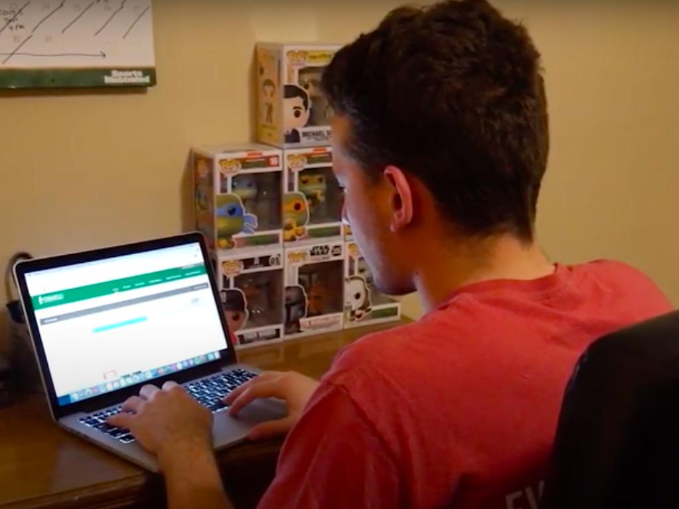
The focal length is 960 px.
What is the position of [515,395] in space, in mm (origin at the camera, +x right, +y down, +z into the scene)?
(171, 137, 929)

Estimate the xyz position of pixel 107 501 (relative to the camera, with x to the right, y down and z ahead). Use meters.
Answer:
(-0.29, 0.31, 1.20)

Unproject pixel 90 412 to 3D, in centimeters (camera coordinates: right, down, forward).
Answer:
(-36, 23, 140)

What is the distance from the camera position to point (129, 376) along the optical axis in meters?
1.46

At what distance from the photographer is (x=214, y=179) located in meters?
1.62

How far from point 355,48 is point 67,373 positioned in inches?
26.5

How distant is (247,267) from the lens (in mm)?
1660

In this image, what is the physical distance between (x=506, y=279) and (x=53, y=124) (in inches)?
34.9

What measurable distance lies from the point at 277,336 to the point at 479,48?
2.75 feet

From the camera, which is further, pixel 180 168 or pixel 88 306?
pixel 180 168

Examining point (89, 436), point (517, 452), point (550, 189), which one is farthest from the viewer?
point (550, 189)

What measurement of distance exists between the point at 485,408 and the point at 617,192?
1463 mm

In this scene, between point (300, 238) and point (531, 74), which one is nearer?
point (531, 74)

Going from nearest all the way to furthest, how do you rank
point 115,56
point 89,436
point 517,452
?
point 517,452
point 89,436
point 115,56

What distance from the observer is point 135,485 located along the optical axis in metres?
1.21

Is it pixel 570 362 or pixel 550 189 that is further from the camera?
pixel 550 189

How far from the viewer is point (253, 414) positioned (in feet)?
4.57

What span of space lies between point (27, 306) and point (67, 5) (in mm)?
489

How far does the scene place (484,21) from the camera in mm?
1042

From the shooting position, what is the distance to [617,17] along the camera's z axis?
214 centimetres

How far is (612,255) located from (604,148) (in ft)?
0.91

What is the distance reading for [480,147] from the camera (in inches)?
39.5

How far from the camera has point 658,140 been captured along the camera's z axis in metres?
2.28
